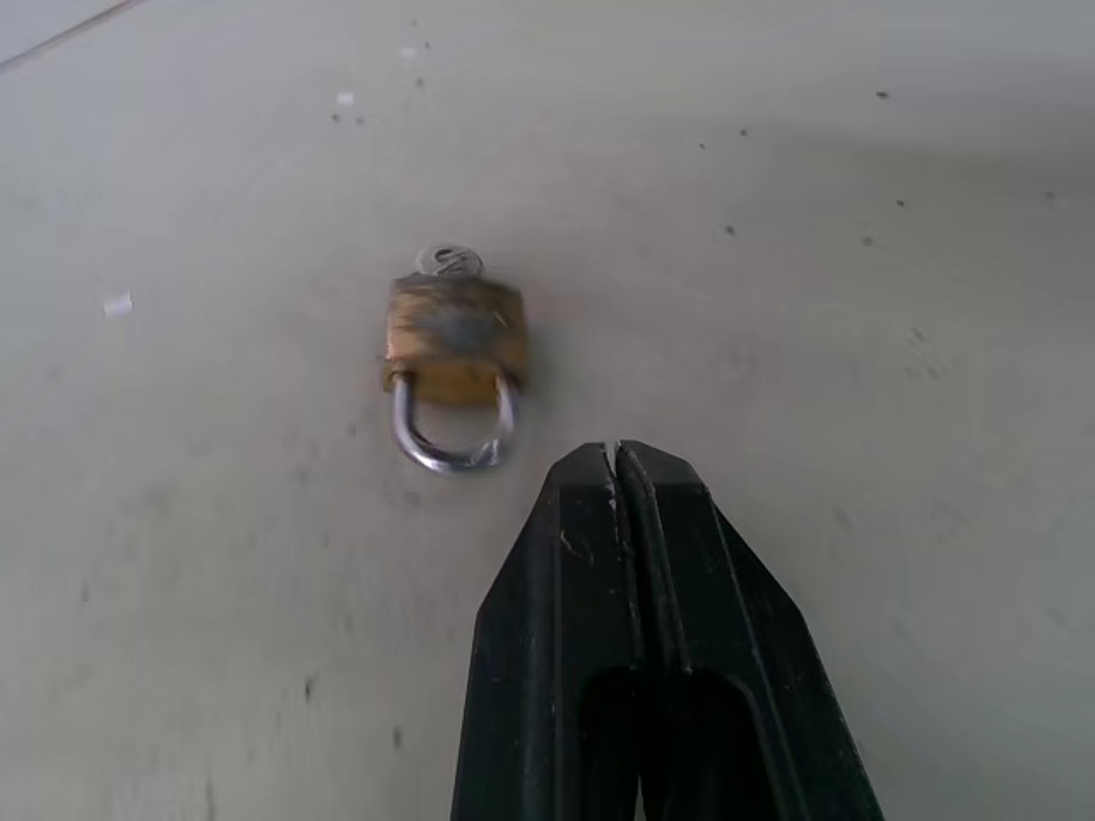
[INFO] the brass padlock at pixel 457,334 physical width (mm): 23
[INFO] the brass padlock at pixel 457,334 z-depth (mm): 110
